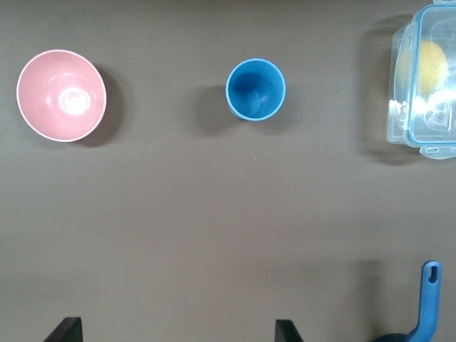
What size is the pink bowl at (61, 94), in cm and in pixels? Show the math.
Physical size ≈ 13.8 cm
Opposite edges: (30, 126), (92, 64)
Size in the image = sqrt((92 - 30)^2 + (126 - 64)^2) = 88 px
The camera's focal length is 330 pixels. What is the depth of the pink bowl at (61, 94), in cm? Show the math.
Distance = focal length * physical size / size in the image = 330 * 13.8 / 88 = 51.8 cm
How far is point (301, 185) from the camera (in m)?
0.588
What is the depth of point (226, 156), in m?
0.576
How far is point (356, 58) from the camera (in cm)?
55.9
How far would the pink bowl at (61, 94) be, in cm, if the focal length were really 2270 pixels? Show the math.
Distance = focal length * physical size / size in the image = 2270 * 13.8 / 88 = 356.0 cm
